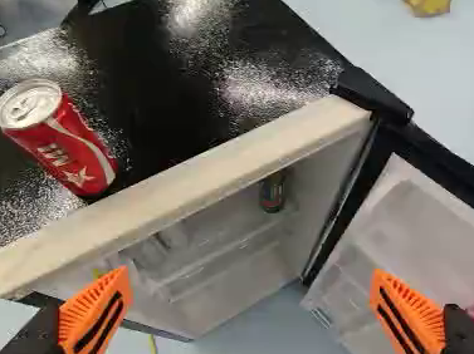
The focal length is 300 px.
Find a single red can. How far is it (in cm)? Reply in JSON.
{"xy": [60, 139], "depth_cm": 27.0}
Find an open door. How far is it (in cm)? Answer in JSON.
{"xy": [440, 236], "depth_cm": 38.3}
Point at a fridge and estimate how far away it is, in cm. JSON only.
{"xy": [162, 60], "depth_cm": 41.5}
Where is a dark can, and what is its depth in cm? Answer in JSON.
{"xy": [272, 192], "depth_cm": 65.6}
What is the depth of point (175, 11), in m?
0.466
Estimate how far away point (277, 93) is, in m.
0.378
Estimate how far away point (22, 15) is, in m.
1.908
